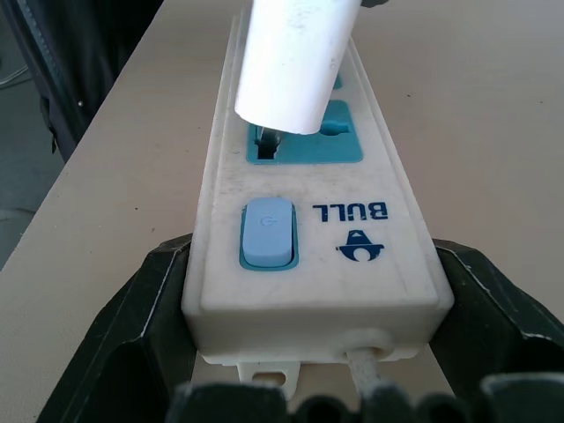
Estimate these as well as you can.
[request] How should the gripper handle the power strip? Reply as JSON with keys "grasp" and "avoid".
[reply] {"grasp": "hold the casing by its two long sides with light, even pressure", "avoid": "pressing the switch, pulling the cord or poking into the sockets"}
[request] depth check: the spot at pixel (113,173) vs the spot at pixel (99,252), which is farther
[reply] the spot at pixel (113,173)
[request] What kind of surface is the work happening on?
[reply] It's a plain, flat beige tabletop.
[request] What depth would a depth sensor at the camera report for the spot at pixel (85,92)?
[reply] approximately 21.7 inches
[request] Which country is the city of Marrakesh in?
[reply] Marrakesh is in Morocco.
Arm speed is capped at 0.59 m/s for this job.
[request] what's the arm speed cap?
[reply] 0.59 m/s
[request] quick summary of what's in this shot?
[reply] A white BULL power strip with a blue switch and teal socket panels sits between dark gripper fingers, with a white cylindrical object over its sockets.
[request] Compute the norm of the vector from the power strip at (308,212) to the spot at pixel (153,166).
[reply] approximately 4.1 inches
[request] Let me know the depth of the power strip at (308,212).
[reply] approximately 3.4 inches
